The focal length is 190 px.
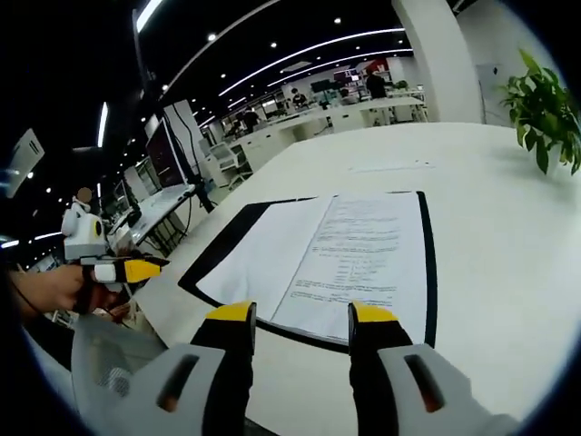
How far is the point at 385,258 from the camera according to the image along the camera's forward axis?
0.23 meters

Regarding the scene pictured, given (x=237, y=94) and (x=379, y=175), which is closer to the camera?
(x=379, y=175)

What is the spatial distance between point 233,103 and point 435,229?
6.44m

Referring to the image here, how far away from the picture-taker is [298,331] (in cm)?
20.2

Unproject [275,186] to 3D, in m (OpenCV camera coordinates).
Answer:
(-0.072, -0.118, 0.616)

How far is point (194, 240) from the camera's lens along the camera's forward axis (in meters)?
0.52

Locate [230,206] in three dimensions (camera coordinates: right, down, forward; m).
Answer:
(-0.231, -0.055, 0.626)

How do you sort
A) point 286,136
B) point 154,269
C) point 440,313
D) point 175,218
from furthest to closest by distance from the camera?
1. point 286,136
2. point 175,218
3. point 154,269
4. point 440,313

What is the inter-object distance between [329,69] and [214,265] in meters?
7.00

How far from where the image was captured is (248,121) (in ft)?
14.12

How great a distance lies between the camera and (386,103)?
1.96m

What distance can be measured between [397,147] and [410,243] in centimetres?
47.5

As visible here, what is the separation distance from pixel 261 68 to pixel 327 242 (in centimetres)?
568.9

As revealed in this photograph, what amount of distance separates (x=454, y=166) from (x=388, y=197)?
0.25m

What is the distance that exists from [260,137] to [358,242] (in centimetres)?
270.5

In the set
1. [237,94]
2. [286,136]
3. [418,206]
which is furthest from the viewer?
[237,94]

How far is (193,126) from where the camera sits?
3.93 metres

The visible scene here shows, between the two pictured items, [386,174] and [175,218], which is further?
[175,218]

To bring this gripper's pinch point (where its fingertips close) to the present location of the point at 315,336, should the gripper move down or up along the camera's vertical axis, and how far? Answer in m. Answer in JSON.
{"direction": "down", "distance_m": 0.067}

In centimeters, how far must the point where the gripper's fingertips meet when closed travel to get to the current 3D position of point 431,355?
9.2

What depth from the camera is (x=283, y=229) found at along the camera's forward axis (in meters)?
0.39

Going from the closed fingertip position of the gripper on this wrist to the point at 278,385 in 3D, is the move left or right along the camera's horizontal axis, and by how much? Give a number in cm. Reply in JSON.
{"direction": "left", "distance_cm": 2.5}

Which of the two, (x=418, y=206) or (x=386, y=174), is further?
(x=386, y=174)

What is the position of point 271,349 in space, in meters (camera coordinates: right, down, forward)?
(-0.031, 0.154, 0.196)

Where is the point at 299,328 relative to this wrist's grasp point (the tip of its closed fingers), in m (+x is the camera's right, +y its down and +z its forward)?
(-0.002, 0.061, 0.075)

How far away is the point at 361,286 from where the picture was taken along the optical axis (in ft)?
0.71

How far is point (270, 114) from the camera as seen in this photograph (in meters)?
5.03
